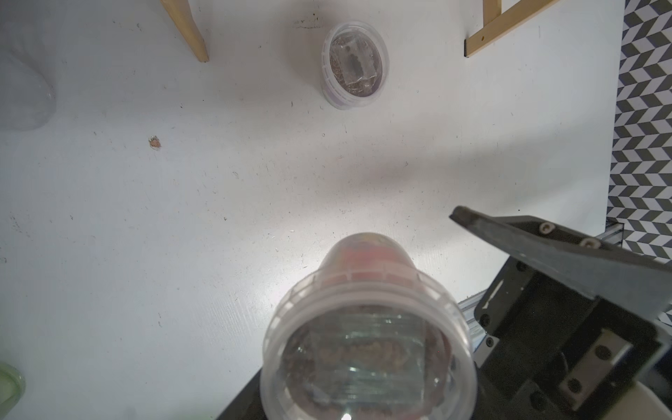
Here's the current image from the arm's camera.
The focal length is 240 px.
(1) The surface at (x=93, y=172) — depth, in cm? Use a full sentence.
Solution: The surface at (x=93, y=172) lies at roughly 22.7 centimetres from the camera.
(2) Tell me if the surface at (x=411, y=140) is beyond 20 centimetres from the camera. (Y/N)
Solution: Y.
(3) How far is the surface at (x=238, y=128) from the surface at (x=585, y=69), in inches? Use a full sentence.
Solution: In the real scene, the surface at (x=238, y=128) and the surface at (x=585, y=69) are separated by 23.7 inches, point to point.
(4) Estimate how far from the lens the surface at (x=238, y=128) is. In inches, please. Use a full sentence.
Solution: The z-distance from the camera to the surface at (x=238, y=128) is 10.3 inches.
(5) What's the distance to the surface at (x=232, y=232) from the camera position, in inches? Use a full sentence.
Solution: The camera sees the surface at (x=232, y=232) at a depth of 11.0 inches.
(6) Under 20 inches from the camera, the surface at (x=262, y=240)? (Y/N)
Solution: Y.
